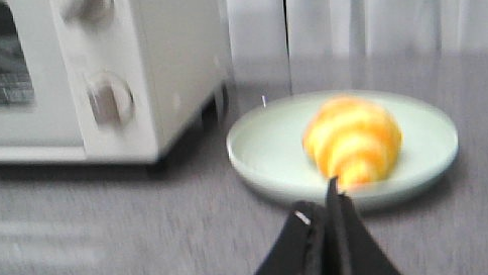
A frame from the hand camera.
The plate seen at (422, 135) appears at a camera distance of 46 cm.
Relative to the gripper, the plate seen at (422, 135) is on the right.
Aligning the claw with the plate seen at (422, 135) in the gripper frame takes 10 cm right and 12 cm down.
